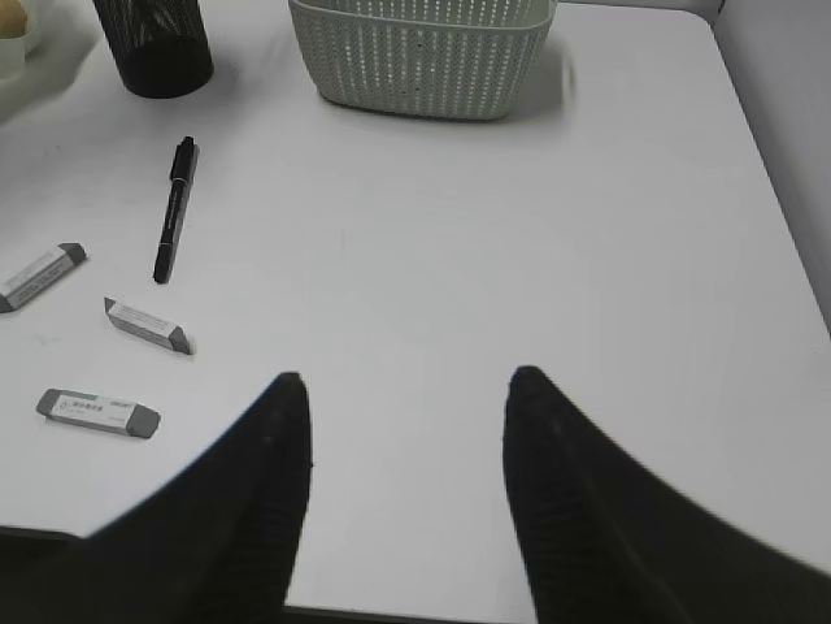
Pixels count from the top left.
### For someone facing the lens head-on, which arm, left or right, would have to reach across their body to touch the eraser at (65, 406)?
Left.

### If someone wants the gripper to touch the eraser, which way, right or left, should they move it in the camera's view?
Left.

